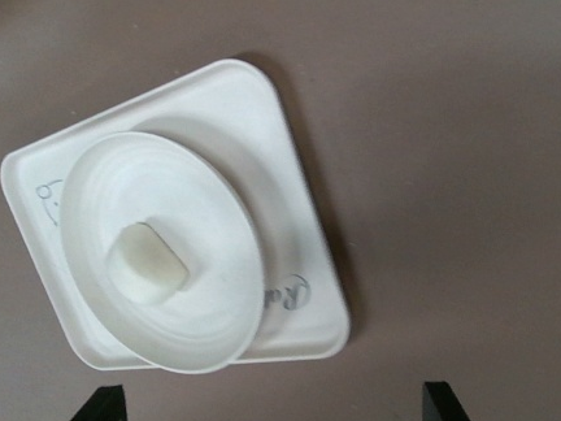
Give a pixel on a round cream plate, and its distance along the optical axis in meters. (214, 285), 0.405 metres
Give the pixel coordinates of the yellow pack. not in frame
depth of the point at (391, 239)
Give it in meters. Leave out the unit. 0.323
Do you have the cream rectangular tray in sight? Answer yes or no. yes
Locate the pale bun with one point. (151, 259)
